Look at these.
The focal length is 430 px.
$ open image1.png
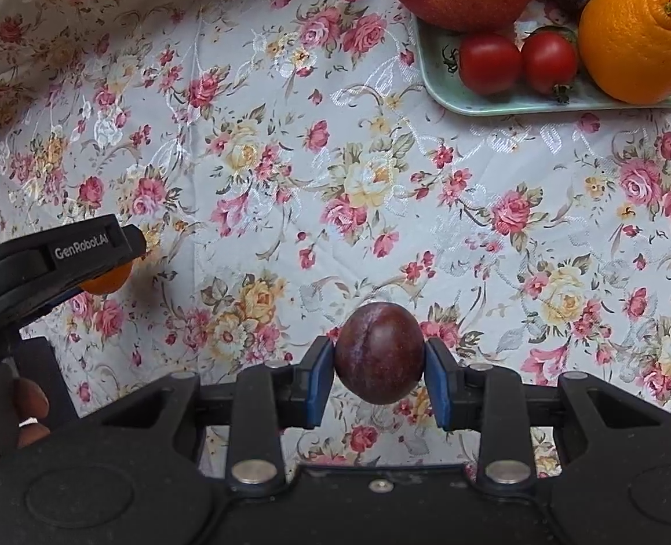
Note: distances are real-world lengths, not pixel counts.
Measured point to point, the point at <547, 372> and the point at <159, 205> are 24.2 cm apart.
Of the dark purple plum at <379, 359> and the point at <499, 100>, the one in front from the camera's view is the dark purple plum at <379, 359>.
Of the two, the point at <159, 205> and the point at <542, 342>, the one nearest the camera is the point at <542, 342>.
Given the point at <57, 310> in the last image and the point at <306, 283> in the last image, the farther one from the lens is the point at <57, 310> in the last image.
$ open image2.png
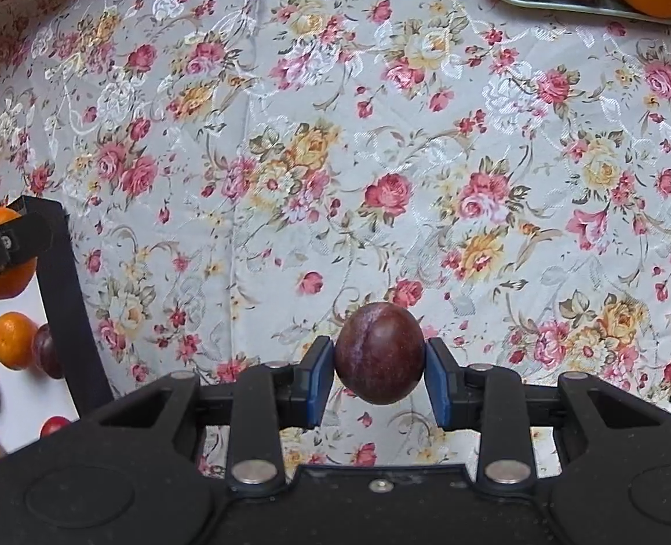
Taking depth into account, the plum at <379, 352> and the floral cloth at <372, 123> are 14.5 cm apart.
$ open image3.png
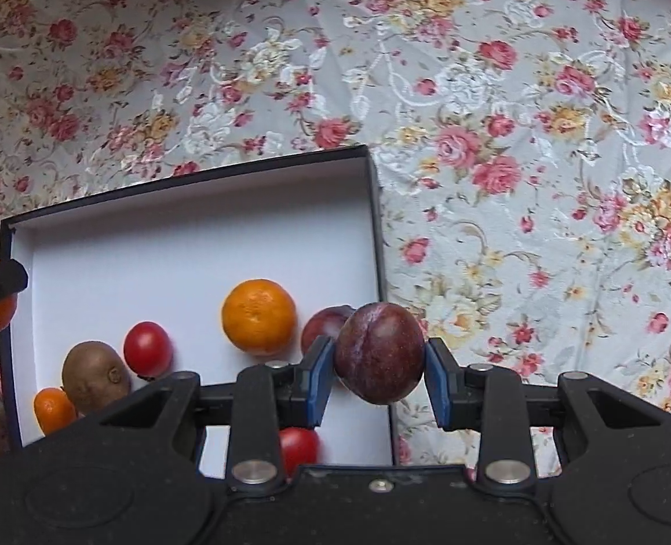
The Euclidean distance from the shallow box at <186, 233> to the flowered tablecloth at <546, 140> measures 23.4 cm.
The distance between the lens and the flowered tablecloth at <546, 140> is 22.7 cm.
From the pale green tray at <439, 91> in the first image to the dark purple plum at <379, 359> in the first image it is 14.9 cm.
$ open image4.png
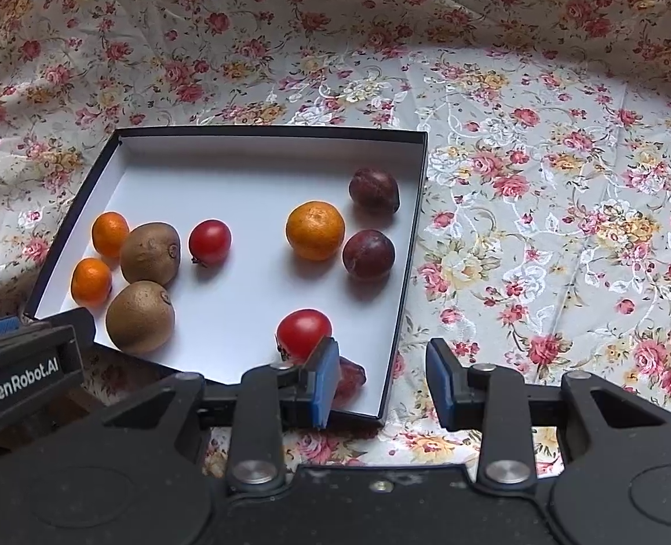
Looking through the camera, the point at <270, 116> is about 41.4 cm away.
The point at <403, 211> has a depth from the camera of 32.1 cm.
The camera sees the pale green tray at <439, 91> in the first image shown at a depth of 20.5 cm.
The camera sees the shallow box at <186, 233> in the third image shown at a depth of 27.4 cm.
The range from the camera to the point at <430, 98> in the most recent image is 38.2 cm.
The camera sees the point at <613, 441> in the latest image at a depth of 5.7 cm.
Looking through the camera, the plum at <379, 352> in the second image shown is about 12.2 cm away.
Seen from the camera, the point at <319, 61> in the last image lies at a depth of 44.1 cm.
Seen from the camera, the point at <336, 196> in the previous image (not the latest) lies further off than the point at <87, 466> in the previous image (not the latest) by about 19.3 cm.
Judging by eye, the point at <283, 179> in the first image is 23.2 cm from the camera.
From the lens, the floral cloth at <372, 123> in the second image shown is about 22.4 cm away.
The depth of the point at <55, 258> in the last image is 33.8 cm.
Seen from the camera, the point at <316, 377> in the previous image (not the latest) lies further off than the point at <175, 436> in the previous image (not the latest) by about 3.7 cm.
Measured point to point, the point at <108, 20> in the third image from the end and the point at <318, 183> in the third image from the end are 22.6 cm apart.
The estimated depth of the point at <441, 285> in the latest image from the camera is 29.2 cm.
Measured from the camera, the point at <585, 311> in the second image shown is 20.3 cm away.
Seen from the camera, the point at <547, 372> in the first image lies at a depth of 20.4 cm.
